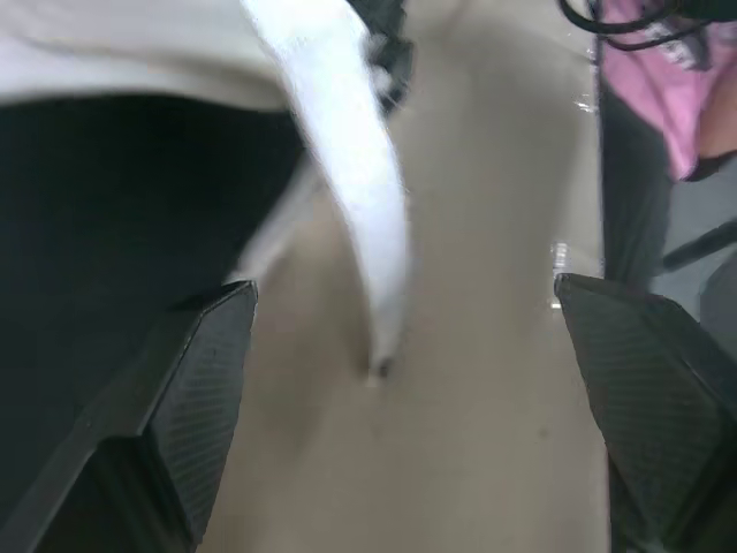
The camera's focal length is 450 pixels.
For the surface at (584, 207) versus the surface at (196, 437), closer to the camera is the surface at (196, 437).
In the depth comparison of the surface at (693, 63) and the surface at (572, 294), the closer one is the surface at (572, 294).
Of the surface at (627, 290) and the surface at (174, 389), the one nearer the lens is the surface at (174, 389).
